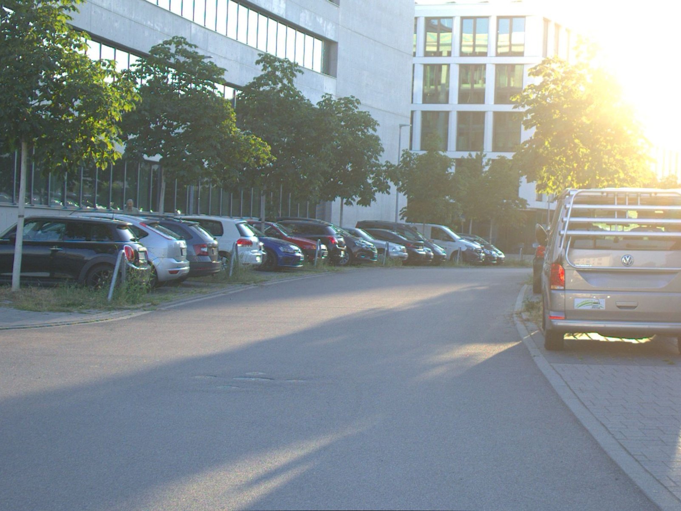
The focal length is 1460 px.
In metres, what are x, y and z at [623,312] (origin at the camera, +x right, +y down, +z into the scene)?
(3.25, 0.65, 16.74)

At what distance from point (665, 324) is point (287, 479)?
8805mm

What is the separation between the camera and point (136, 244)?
85.5 ft

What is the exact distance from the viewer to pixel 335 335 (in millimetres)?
19570

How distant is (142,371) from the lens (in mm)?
14666

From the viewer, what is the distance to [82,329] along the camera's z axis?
66.0 feet

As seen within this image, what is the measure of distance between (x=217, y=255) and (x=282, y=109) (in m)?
14.0

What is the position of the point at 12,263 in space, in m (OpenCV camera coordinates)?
(-5.84, 0.14, 26.03)

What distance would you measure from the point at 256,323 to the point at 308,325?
2.53 ft

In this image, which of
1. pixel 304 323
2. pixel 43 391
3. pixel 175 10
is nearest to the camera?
pixel 43 391

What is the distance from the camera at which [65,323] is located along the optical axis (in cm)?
2094

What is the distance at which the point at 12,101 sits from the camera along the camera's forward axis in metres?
23.4

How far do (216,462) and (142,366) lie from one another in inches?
234

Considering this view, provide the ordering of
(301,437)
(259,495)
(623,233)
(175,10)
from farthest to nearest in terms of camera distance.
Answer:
(175,10) > (623,233) > (301,437) > (259,495)

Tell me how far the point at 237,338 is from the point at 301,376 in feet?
15.4

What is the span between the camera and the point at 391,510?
26.2 ft

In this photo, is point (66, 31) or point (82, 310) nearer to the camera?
point (82, 310)

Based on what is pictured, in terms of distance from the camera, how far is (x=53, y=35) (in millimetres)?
23634

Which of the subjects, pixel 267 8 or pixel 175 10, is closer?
pixel 175 10

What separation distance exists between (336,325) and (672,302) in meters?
6.30

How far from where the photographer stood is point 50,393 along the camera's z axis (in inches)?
507

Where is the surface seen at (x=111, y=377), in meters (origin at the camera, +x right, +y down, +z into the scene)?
(-2.23, 1.17, 14.21)

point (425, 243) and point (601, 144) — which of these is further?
point (425, 243)
